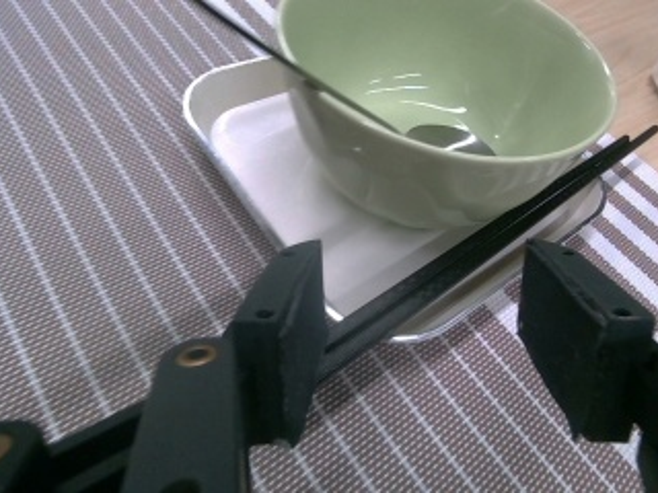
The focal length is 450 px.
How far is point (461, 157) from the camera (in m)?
0.121
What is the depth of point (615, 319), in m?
0.069
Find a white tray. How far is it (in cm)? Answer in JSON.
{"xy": [237, 99], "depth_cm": 20.8}
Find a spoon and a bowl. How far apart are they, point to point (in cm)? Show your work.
Spoon: at (443, 136), depth ≈ 19.9 cm
Bowl: at (484, 66), depth ≈ 20.8 cm
Difference in the image plane ≈ 4.1 cm
Depth difference = 20.8 − 19.9 = 0.9 cm
Straight-line distance = √(difference in the image plane² + depth difference²) = √(4.1² + 0.9²) = 4.2 cm
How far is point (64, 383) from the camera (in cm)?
13.2
